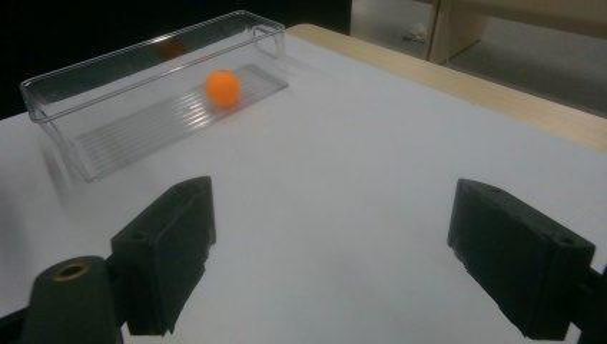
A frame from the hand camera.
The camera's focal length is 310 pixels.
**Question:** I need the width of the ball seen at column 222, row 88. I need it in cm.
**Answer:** roughly 3.9 centimetres

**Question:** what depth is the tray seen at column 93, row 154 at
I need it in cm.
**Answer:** 32.5 centimetres.

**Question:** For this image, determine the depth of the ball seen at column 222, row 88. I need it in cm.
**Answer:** Approximately 34.0 centimetres.

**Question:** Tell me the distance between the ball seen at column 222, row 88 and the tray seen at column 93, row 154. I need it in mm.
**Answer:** roughly 152 millimetres

